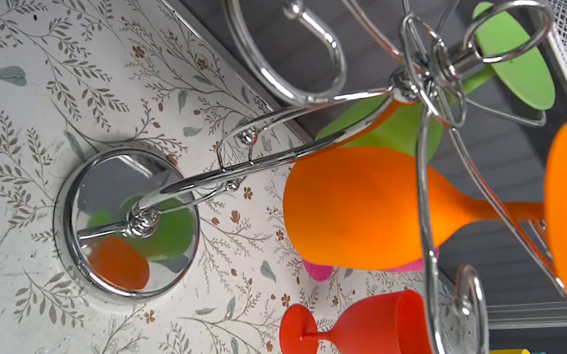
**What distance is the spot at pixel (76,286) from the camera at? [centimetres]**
It's about 34.8 centimetres away.

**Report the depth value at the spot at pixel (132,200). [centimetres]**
38.8 centimetres.

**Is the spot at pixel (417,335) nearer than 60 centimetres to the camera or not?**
Yep.

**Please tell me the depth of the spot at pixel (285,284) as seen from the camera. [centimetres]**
It's about 53.6 centimetres away.

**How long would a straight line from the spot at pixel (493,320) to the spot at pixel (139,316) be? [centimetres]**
Roughly 91.8 centimetres.

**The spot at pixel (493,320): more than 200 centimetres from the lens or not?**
Nope.

